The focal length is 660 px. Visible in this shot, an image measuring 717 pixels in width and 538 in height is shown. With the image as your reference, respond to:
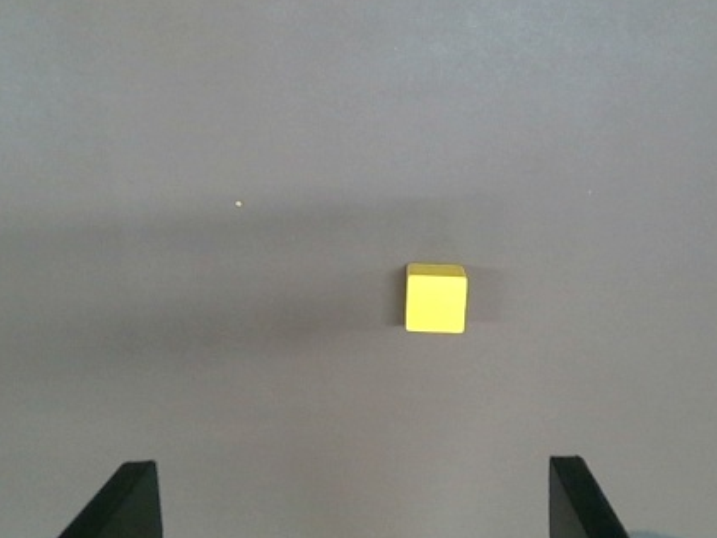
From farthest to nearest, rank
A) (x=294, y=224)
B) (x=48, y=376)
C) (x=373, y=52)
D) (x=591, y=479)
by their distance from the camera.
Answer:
(x=48, y=376)
(x=294, y=224)
(x=373, y=52)
(x=591, y=479)

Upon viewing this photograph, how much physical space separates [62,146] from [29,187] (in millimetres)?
49

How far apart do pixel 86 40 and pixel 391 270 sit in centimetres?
32.8

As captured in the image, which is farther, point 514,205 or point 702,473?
point 702,473

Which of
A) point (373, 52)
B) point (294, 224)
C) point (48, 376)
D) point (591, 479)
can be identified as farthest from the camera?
point (48, 376)

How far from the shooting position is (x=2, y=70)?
574 mm

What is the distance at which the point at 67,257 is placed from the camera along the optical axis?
2.006 feet

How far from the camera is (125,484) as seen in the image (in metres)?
0.142

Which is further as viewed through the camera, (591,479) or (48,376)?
(48,376)

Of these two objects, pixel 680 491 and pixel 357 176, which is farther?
pixel 680 491

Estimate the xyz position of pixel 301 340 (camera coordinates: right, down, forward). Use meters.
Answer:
(-0.051, 0.065, 0.615)

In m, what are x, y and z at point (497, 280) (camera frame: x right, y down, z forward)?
(0.125, 0.010, 0.588)

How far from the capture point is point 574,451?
62.3 cm

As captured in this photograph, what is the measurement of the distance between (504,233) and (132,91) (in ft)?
1.132

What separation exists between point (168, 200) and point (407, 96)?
9.03 inches

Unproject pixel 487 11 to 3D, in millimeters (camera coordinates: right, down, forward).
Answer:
(107, -215, 532)

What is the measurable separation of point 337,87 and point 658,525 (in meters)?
0.513

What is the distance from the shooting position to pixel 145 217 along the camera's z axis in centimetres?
59.7

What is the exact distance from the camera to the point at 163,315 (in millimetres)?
619

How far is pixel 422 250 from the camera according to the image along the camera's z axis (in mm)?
586

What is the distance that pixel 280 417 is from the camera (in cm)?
63.5

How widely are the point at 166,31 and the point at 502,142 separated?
0.986 feet

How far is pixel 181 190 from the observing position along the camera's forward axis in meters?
0.589
